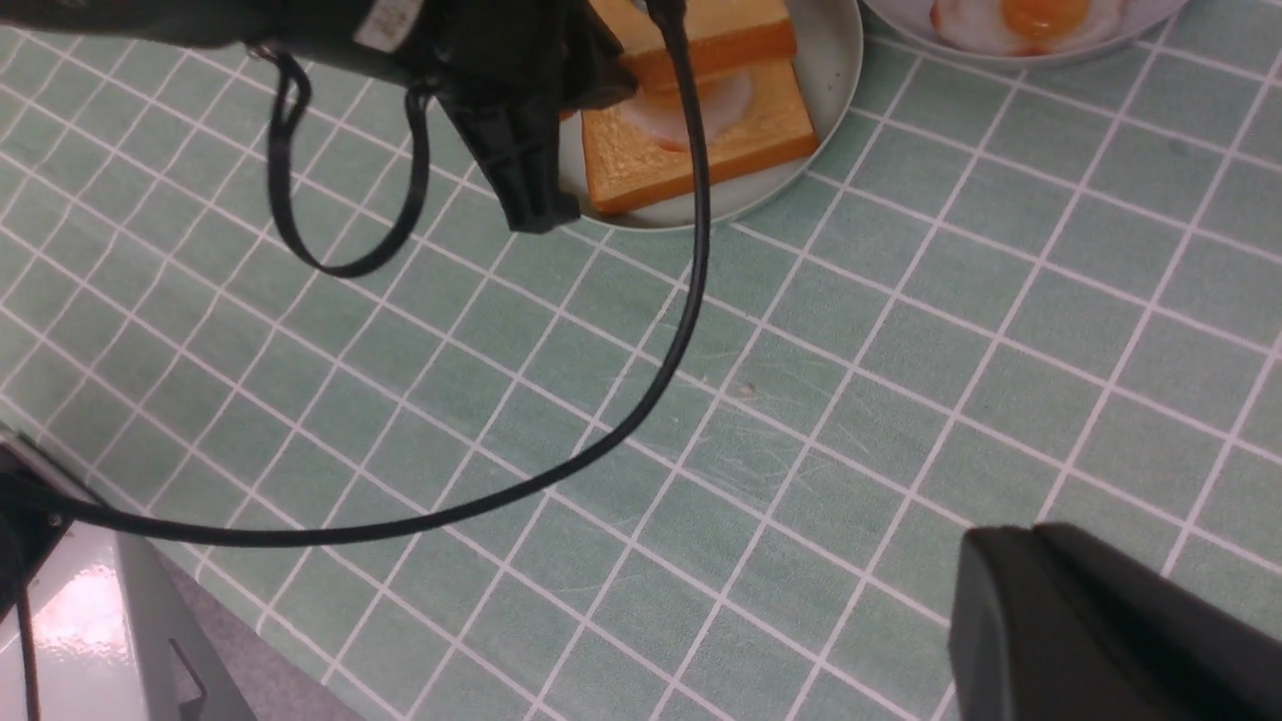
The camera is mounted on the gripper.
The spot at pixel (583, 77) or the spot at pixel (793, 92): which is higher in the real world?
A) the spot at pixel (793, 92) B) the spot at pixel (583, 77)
B
